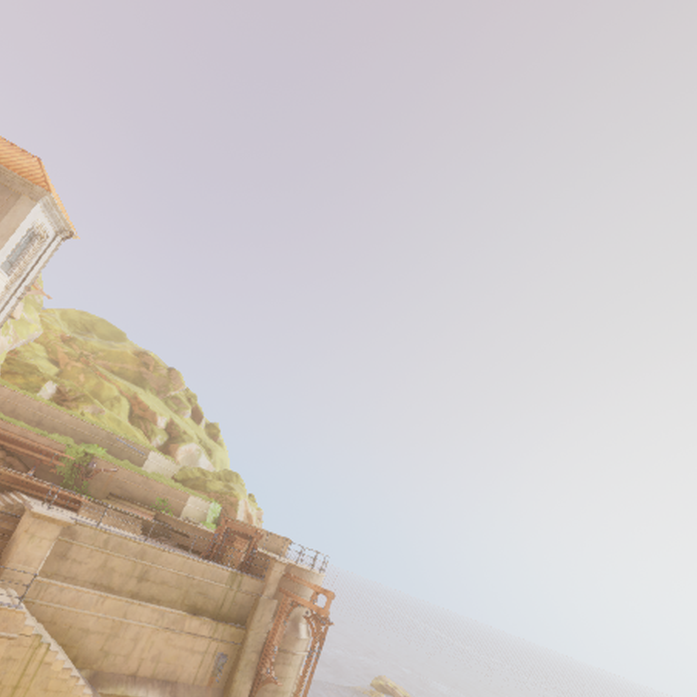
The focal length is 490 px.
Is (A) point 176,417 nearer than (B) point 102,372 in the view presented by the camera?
No

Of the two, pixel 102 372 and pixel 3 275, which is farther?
pixel 102 372

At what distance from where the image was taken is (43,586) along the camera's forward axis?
18098mm

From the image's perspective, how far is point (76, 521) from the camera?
1904cm

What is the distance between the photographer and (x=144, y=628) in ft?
66.8

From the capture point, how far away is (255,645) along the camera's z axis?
76.6 ft

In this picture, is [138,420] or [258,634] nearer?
[258,634]

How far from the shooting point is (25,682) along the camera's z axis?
15.4 meters

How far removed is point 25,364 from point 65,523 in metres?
17.4

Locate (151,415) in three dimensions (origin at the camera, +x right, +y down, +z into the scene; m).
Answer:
(-14.73, 5.01, 37.04)

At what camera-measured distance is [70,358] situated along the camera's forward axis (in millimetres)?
37133

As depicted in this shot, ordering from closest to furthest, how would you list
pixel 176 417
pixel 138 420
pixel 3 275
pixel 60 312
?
pixel 3 275
pixel 138 420
pixel 176 417
pixel 60 312

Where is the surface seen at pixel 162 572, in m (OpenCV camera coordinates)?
(-7.92, 9.54, 21.19)

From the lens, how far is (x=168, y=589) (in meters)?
21.3

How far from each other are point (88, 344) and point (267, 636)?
2664cm

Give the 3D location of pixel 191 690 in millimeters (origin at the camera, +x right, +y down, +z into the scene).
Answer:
(-6721, 14630, 21435)

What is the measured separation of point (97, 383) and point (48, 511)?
19241 mm

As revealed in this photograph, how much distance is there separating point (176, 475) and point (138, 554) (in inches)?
533

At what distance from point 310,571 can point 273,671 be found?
4.71m

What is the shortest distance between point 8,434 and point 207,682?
48.8ft

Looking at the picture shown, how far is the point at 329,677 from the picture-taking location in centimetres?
5083

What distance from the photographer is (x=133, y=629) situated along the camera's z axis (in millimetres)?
20081

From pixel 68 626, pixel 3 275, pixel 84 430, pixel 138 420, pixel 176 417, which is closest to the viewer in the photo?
pixel 68 626
